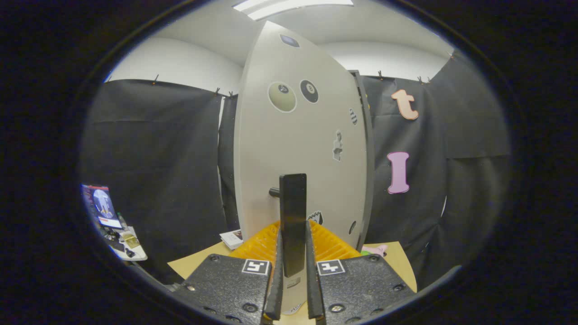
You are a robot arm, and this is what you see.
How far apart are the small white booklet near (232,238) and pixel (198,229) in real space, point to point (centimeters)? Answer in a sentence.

The distance from the small white booklet near (232,238) to pixel (198,229) is 48.4 centimeters.

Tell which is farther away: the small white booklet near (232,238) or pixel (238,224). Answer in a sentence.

Of the small white booklet near (232,238) and pixel (238,224), the more remote from the camera is pixel (238,224).

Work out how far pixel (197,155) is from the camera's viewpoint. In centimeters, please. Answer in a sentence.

The distance between the lens and pixel (197,155) is 97.7 centimeters.

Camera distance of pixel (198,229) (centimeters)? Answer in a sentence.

Along the camera's viewing axis, pixel (198,229) is 91.4 centimeters out.

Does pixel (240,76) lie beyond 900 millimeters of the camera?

Yes.

